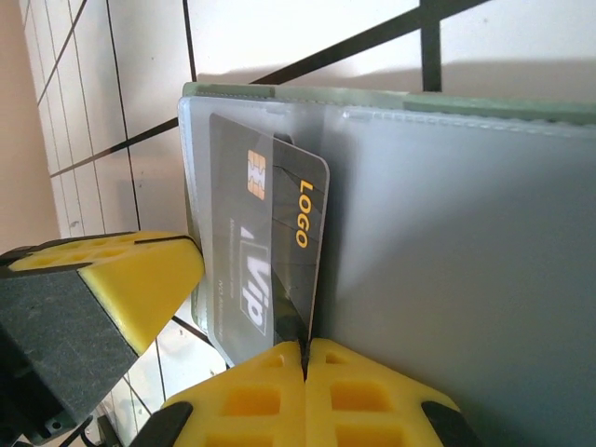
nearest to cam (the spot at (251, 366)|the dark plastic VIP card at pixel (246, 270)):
The spot at (251, 366).
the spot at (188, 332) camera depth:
189 mm.
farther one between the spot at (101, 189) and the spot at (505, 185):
The spot at (101, 189).
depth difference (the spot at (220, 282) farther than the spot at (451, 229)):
69 mm.
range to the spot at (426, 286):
66 mm.
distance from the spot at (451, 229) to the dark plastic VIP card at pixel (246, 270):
64 mm.
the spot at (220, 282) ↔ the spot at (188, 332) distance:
75 mm.
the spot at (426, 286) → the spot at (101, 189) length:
291 mm.
